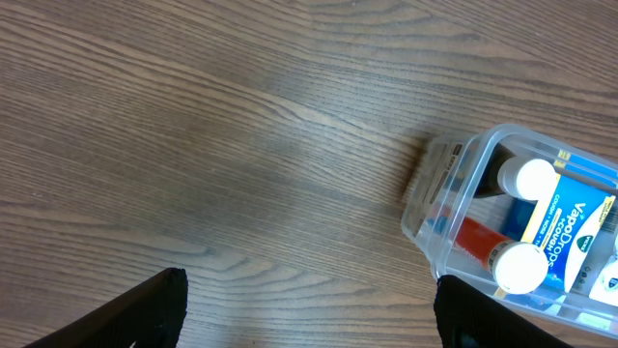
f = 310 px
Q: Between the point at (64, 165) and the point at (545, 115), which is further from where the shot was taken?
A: The more distant is the point at (545, 115).
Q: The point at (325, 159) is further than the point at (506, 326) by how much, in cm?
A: Roughly 24.8 centimeters farther from the camera.
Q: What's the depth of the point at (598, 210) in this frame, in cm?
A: That's 32.0 centimeters.
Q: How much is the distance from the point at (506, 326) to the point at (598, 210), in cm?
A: Somewhere around 36.3 centimeters.
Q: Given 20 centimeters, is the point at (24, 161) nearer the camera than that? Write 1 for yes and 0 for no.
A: 0
